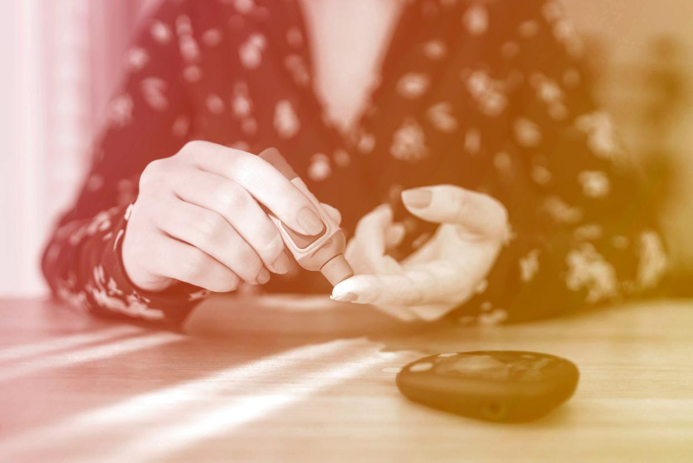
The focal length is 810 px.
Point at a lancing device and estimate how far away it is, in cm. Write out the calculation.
Location: (312, 245)
Edge pixels: (267, 148), (338, 282)
Size in pixels = √((338 − 267)² + (282 − 148)²) = 152 px
Real size ≈ 7.6 cm
Distance from the camera = focal length × real size / size in pixels = 810 × 7.6 / 152 = 40.5 cm
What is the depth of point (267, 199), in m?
0.40
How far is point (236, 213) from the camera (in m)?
0.41
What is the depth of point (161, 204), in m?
0.43
